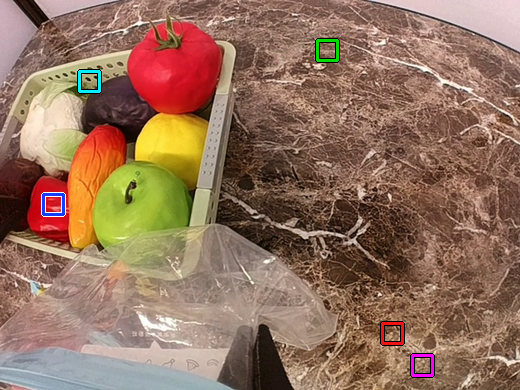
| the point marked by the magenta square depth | 20.3 cm. |
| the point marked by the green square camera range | 31.6 cm. |
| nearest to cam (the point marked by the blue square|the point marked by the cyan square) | The point marked by the blue square. |
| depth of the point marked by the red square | 21.8 cm. |
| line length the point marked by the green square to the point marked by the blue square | 36.0 cm. |
